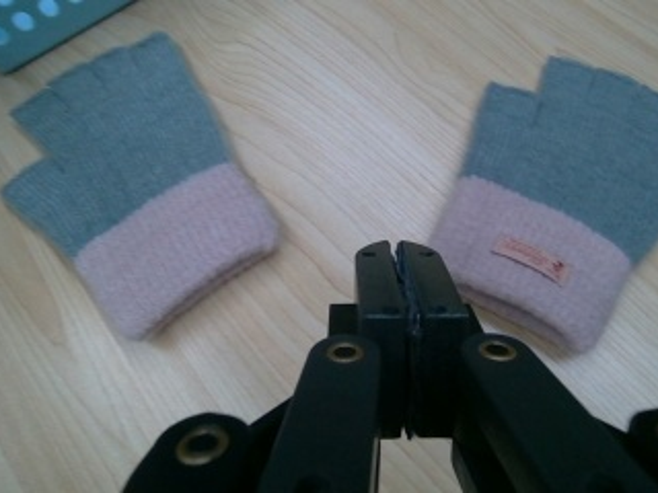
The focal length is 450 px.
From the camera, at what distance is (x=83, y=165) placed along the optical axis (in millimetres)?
234

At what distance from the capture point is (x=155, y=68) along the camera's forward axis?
254 mm

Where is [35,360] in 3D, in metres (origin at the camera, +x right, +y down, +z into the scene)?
(-0.127, 0.050, 0.201)

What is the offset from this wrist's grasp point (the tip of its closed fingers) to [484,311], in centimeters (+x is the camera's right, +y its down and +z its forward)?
(5.3, 2.2, 8.1)

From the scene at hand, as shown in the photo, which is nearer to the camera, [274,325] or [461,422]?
[461,422]

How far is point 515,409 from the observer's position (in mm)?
55

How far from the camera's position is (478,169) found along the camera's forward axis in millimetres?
208

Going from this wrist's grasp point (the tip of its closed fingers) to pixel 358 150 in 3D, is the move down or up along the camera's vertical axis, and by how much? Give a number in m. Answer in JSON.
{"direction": "up", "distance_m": 0.056}

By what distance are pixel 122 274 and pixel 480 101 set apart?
0.200 metres

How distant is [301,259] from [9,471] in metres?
0.144

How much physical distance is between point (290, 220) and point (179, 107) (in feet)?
0.295

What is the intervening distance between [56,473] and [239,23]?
24.6cm

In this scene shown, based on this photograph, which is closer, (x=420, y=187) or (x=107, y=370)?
(x=107, y=370)

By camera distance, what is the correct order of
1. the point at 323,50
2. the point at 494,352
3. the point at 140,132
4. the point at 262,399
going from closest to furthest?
1. the point at 494,352
2. the point at 262,399
3. the point at 140,132
4. the point at 323,50

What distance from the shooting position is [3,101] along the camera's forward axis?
257 millimetres

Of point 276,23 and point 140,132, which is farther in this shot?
point 276,23

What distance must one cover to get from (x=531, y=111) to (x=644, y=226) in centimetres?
7.8

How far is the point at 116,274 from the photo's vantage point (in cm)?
20.6

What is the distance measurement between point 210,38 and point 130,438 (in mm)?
217

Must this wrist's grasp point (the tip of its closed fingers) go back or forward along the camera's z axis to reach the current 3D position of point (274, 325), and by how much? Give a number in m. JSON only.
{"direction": "forward", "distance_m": 0.088}

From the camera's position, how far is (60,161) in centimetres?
23.6

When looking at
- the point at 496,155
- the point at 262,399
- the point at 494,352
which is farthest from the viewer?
the point at 496,155

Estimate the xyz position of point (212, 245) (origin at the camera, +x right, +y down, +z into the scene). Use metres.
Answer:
(-0.052, 0.000, 0.207)

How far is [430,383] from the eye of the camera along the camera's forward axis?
74 mm

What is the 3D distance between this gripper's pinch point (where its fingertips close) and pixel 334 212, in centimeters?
11.0

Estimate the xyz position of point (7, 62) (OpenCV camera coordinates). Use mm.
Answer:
(-177, -102, 257)

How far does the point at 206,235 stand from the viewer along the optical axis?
0.692ft
